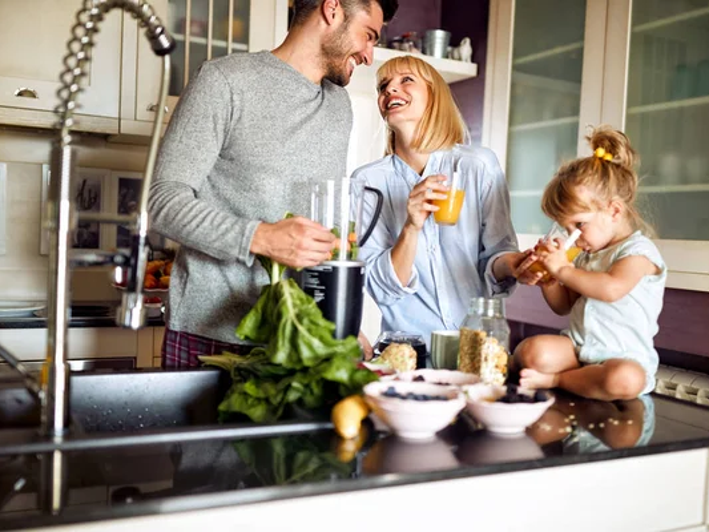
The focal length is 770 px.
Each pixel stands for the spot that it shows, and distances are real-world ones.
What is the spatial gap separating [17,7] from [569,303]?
2043 millimetres

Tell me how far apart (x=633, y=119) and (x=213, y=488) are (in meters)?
2.03

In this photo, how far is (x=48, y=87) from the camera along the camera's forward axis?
8.41 feet

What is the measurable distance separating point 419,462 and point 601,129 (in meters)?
0.98

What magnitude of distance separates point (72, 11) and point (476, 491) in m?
2.34

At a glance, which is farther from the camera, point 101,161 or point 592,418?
point 101,161

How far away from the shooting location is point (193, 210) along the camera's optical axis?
1.34m

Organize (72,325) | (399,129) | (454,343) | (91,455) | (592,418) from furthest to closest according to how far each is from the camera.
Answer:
(72,325) > (399,129) > (454,343) > (592,418) > (91,455)

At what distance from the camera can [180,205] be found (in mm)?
1361

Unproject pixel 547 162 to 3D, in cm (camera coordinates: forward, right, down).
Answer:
(279, 70, -37)

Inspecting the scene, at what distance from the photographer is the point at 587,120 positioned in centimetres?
255

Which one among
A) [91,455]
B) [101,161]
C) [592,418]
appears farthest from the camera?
[101,161]

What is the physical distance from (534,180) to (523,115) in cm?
25

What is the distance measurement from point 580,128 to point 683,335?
2.45 ft

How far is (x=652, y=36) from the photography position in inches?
92.4

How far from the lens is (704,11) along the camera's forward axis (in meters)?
2.20

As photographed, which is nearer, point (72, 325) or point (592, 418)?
point (592, 418)

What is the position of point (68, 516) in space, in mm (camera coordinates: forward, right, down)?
(697, -260, 228)

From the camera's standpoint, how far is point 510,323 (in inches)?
126

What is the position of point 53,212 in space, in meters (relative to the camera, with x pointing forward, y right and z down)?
(0.94, -0.37, -0.07)

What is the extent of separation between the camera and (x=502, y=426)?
1023 mm

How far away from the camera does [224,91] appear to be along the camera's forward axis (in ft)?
4.95

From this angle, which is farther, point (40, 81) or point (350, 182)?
point (40, 81)
